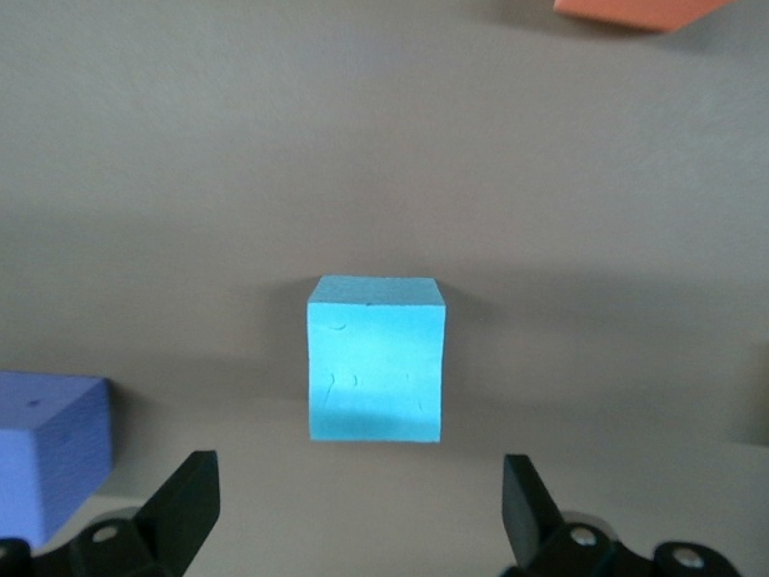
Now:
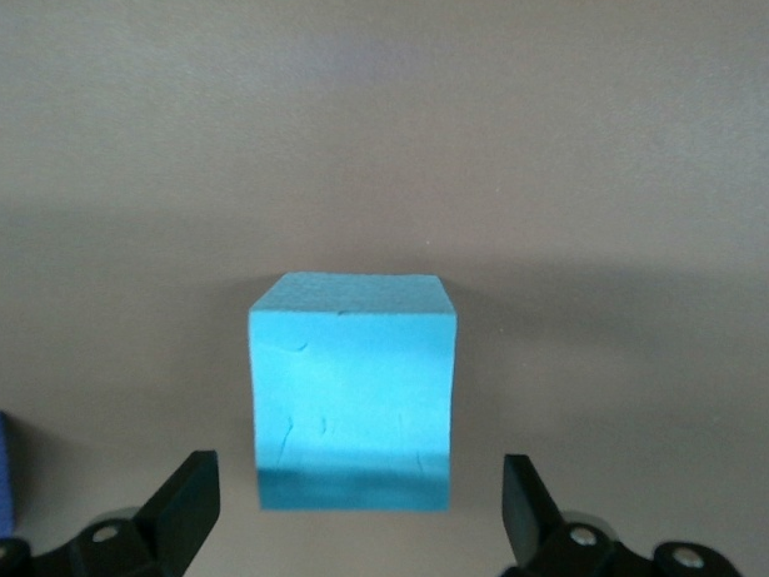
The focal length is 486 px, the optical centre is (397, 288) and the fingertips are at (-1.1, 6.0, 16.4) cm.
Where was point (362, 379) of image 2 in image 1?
[382, 349]
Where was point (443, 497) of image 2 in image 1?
[435, 430]
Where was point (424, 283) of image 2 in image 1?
[424, 284]
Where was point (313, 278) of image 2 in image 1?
[343, 280]
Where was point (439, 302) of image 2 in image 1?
[434, 297]
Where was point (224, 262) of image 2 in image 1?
[277, 267]
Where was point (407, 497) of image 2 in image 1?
[410, 429]
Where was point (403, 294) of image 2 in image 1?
[409, 292]
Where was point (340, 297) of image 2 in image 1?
[365, 293]
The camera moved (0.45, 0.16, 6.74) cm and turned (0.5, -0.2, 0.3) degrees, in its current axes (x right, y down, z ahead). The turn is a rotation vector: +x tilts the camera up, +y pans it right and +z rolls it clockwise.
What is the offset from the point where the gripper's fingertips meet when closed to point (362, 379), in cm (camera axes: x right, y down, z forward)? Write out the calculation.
Match in image 1: (382, 349)
Lens distortion: small
With the camera's turn undone = (382, 349) rotated by (-0.5, 0.2, -0.3) degrees = (384, 353)
Parallax in y = 353 − 379 = -26 px
Pixels from centre = 353 − 288 = 65 px
Depth = (focal length × move down − pixels from centre × move ahead) / parallax = (486 × 0.16 − 65 × 6.74) / (-26) = (77.76 − 438.1) / (-26) = -360.34 / (-26) = 13.9 cm
Right of the camera = (x − centre x) × depth / focal length = (362 − 397) × 13.9 / 486 = -1.0 cm
Down from the camera = (y − centre y) × depth / focal length = (379 − 288) × 13.9 / 486 = 2.6 cm
Offset = (right, down, depth) − fingertips = (-1.0, 2.6, 13.9) − (-1.1, 6.0, 16.4) = (0.1, -3.4, -2.5) cm
Between the fingers? no
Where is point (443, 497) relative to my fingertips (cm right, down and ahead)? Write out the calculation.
Match in image 1: (435, 430)
Lens distortion: small
With the camera's turn undone = (435, 430) rotated by (-0.5, 0.2, -0.3) degrees = (438, 434)
Parallax in y = 434 − 497 = -63 px
Pixels from centre = 434 − 288 = 146 px
Depth = (focal length × move down − pixels from centre × move ahead) / parallax = (486 × 0.16 − 146 × 6.74) / (-63) = (77.76 − 984.04) / (-63) = -906.28 / (-63) = 14.4 cm
Right of the camera = (x − centre x) × depth / focal length = (443 − 397) × 14.4 / 486 = 1.4 cm
Down from the camera = (y − centre y) × depth / focal length = (497 − 288) × 14.4 / 486 = 6.2 cm
Offset = (right, down, depth) − fingertips = (1.4, 6.2, 14.4) − (-1.1, 6.0, 16.4) = (2.5, 0.2, -2.0) cm
Between the fingers? maybe
